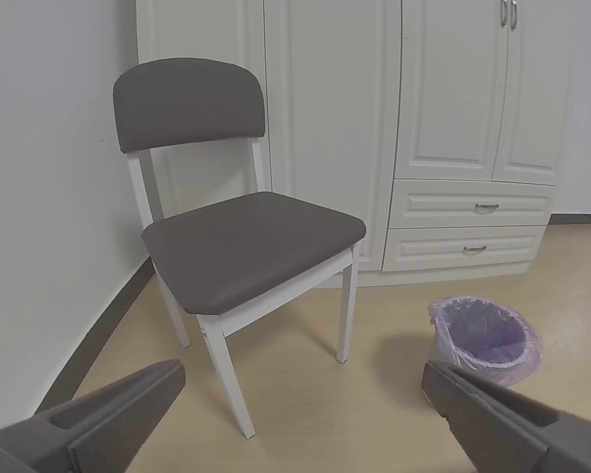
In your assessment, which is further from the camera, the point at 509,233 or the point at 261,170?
the point at 509,233

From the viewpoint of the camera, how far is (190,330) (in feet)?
2.778

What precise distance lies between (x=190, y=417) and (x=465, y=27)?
136.7 cm

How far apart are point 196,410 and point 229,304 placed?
467 millimetres

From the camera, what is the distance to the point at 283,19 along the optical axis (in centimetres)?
61.2

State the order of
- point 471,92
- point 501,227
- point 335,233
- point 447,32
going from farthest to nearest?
point 501,227
point 471,92
point 447,32
point 335,233

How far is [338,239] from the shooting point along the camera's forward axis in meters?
0.479

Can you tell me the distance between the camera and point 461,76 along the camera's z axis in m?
0.665

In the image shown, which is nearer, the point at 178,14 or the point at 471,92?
the point at 178,14

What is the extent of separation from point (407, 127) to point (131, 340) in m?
1.152

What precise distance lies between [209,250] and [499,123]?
38.98 inches

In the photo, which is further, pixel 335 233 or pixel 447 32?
pixel 447 32

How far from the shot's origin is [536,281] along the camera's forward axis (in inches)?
37.73

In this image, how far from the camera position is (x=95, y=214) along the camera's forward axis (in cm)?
78.0

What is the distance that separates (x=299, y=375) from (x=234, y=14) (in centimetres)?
103.5

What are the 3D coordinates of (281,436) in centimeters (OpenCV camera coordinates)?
(-3.5, 46.9, 52.8)

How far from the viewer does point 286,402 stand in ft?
1.999

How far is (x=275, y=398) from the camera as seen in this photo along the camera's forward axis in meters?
0.622

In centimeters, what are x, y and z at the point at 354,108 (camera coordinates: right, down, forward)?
(17.4, -38.2, 72.8)

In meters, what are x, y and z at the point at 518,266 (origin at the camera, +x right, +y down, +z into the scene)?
(1.045, 0.141, 0.996)

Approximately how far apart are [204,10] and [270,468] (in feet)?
3.856

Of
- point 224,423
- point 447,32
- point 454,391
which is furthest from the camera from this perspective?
point 447,32

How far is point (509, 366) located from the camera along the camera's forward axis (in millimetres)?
388
